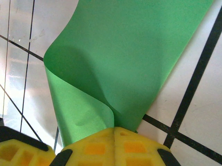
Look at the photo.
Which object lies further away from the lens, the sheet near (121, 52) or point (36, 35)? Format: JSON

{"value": "point (36, 35)"}

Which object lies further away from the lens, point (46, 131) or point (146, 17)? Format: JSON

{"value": "point (46, 131)"}

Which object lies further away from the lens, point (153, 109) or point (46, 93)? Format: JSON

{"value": "point (46, 93)"}

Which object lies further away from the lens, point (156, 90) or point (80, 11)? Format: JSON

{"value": "point (80, 11)"}

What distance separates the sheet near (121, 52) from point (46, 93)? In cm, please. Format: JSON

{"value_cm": 11.3}

